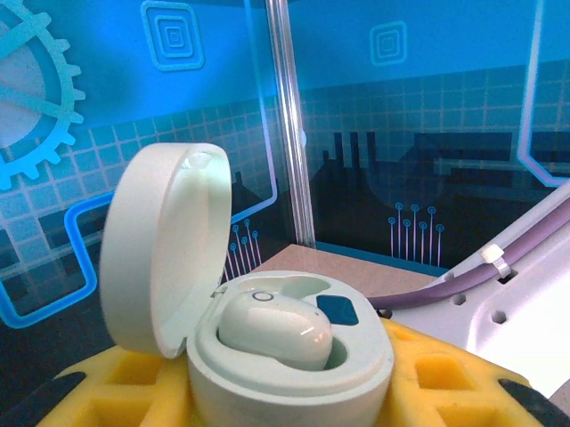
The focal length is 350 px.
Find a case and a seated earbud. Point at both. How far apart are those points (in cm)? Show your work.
Case: pixel (285, 374), depth ≈ 5.2 cm
Seated earbud: pixel (274, 331), depth ≈ 5.8 cm
Offset across the image ≈ 0.5 cm
Depth offset = 5.8 − 5.2 = 0.6 cm
Straight-line distance = √(offset across the image² + depth offset²) = √(0.5² + 0.6²) = 0.8 cm
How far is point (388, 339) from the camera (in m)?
0.06
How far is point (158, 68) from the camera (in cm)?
61.7
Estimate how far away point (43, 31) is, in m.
0.48
